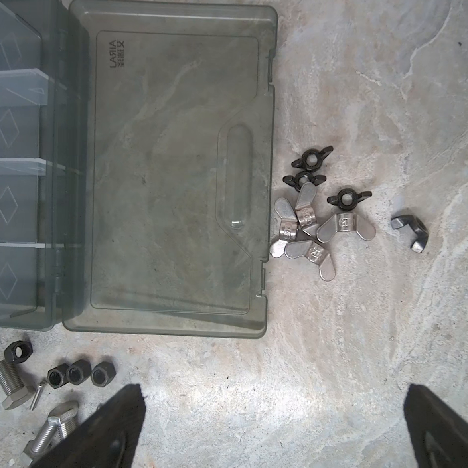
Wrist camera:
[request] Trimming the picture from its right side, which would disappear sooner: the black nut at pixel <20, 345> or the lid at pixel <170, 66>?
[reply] The lid
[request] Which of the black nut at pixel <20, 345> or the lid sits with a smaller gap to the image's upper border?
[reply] The lid
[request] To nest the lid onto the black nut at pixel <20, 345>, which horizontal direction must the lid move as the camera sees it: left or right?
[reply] Left
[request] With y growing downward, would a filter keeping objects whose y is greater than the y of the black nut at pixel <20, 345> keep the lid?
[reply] No
